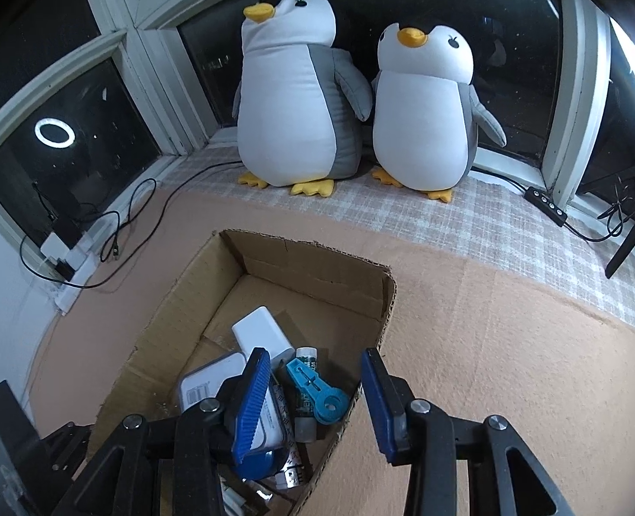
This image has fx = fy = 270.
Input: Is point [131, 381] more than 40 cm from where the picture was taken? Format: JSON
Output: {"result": false}
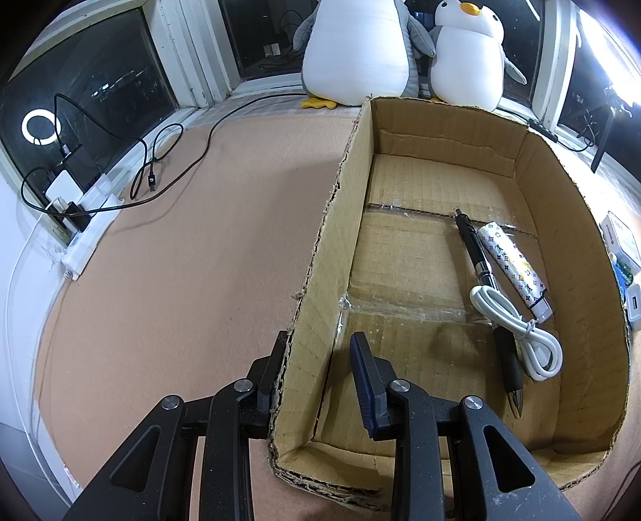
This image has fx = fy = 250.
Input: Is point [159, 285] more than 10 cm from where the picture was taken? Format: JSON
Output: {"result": true}
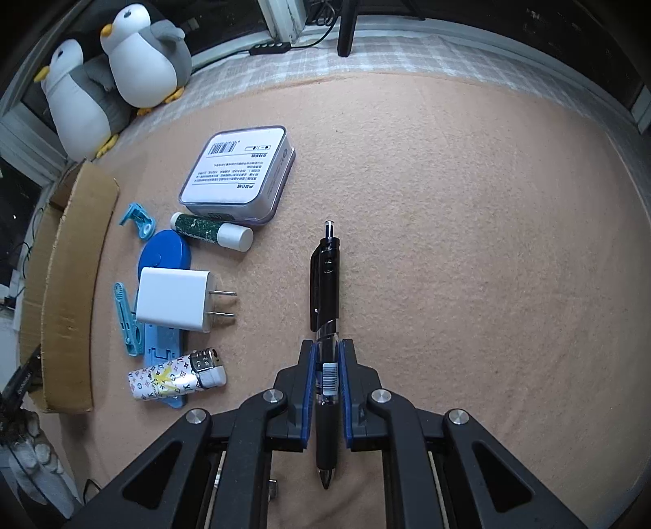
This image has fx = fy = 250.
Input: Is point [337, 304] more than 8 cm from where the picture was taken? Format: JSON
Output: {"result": true}
